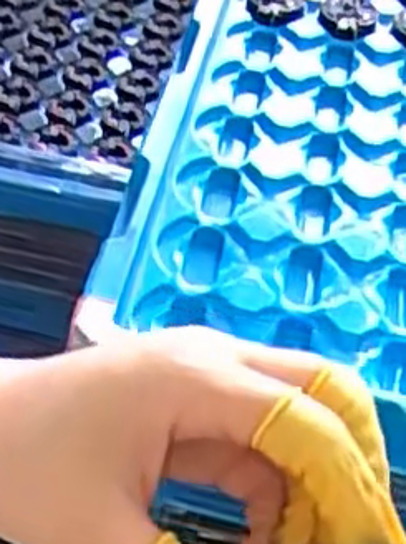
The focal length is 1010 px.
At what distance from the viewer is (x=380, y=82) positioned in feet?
1.598

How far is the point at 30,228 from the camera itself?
2.104 ft

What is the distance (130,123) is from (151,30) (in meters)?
0.119

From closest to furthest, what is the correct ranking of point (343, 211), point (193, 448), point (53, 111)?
point (193, 448) → point (343, 211) → point (53, 111)

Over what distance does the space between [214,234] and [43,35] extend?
0.382m

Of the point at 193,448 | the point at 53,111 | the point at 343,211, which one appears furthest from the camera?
the point at 53,111

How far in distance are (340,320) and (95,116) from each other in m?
0.343

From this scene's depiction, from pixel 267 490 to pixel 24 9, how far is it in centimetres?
53.4

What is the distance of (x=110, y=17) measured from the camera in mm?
759

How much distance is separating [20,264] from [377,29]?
0.950ft

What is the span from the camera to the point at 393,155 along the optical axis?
17.71 inches

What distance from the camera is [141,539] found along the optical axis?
10.53 inches

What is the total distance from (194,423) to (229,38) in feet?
0.903

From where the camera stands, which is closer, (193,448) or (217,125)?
(193,448)

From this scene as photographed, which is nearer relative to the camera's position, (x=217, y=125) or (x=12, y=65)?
(x=217, y=125)

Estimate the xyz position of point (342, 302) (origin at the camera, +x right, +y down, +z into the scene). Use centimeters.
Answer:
(5.2, 1.1, 38.0)

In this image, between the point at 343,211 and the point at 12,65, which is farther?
the point at 12,65

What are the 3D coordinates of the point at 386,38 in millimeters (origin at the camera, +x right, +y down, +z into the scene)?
(95, -120, 513)

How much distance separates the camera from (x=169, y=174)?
1.372 feet

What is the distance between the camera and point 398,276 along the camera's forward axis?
15.64 inches

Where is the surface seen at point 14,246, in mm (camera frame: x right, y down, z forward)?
(-124, -17, 660)

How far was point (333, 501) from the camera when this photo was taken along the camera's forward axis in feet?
0.852

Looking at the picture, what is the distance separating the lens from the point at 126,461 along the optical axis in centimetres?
26.5
